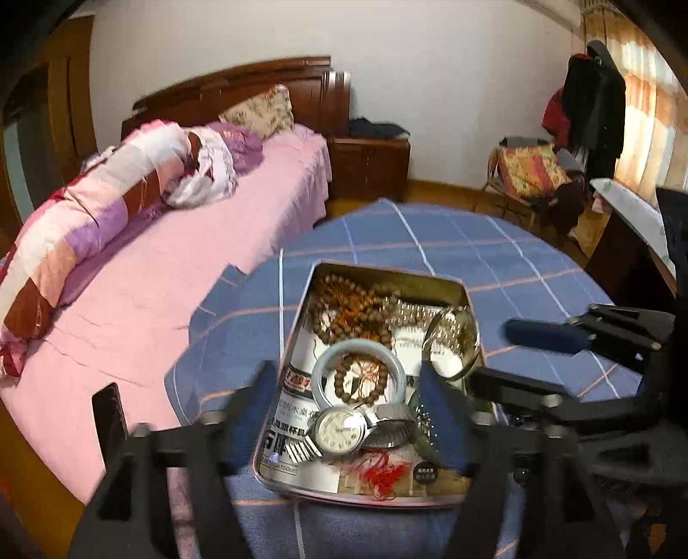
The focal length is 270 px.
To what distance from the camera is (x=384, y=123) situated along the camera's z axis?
64.33 inches

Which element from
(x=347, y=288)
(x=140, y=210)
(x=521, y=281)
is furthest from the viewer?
(x=140, y=210)

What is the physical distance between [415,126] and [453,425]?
7.087ft

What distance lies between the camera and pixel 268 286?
0.280m

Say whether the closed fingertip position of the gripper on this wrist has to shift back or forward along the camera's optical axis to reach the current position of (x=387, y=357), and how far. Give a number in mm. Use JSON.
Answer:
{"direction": "forward", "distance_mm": 74}

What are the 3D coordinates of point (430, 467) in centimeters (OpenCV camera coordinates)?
(6.1, 12.3, 15.6)

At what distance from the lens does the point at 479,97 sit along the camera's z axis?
1427 millimetres

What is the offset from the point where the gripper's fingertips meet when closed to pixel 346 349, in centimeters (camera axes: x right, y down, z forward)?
(0.0, 0.7, 7.9)

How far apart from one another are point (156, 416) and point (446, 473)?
15.10 inches

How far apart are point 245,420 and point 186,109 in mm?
2270

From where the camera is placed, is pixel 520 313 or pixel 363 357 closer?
pixel 363 357

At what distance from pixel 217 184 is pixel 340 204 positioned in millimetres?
1053

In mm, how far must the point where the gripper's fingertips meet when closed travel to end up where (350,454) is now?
81

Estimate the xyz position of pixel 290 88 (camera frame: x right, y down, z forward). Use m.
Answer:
(-0.371, -1.390, 1.333)

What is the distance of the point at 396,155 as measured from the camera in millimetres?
1511

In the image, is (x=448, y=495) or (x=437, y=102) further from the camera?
(x=437, y=102)

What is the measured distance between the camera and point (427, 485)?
0.476ft

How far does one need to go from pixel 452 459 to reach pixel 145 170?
37.27 inches

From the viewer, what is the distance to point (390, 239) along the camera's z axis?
355mm

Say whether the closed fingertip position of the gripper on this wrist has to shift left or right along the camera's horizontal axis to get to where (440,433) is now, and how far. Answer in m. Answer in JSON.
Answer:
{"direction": "right", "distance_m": 0.033}

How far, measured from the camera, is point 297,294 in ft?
0.894

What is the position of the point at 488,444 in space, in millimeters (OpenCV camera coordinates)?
(42, 44, 61)

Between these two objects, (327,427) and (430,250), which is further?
(430,250)

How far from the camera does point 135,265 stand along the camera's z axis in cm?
53.4

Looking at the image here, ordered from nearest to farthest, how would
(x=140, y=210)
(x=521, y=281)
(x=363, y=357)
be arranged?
(x=363, y=357) → (x=521, y=281) → (x=140, y=210)

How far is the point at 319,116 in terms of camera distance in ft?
4.791

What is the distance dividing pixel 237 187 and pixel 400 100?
4.844 feet
